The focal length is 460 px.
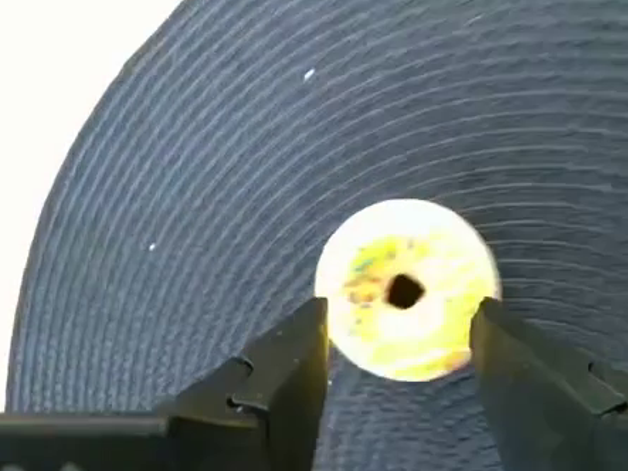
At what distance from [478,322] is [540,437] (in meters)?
0.028

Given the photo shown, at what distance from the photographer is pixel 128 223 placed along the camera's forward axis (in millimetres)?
180

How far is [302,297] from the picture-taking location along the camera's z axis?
0.500 ft

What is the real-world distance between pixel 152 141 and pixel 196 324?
0.224 feet

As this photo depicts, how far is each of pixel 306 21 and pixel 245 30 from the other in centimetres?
2.2

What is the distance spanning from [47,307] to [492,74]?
188 mm

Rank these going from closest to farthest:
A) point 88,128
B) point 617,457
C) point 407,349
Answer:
point 617,457, point 407,349, point 88,128

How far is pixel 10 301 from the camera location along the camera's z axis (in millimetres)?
203

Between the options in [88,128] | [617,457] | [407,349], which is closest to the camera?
[617,457]

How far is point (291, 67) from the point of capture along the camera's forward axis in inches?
6.04

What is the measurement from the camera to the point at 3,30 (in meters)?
0.203

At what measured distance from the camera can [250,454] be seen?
0.051 meters

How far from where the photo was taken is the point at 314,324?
89mm

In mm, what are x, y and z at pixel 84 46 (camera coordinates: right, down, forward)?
(-87, -72, 186)

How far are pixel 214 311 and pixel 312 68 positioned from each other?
0.089m

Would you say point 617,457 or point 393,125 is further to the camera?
point 393,125

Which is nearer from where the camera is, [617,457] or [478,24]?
[617,457]

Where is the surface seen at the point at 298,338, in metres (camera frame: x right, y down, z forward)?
(-0.003, 0.018, 0.082)

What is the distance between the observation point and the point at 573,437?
2.38 inches

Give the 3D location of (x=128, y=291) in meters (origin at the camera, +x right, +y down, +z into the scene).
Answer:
(-0.069, 0.021, 0.180)

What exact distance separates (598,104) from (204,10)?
132 millimetres

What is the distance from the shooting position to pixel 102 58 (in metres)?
0.183

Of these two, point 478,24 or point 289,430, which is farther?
point 478,24
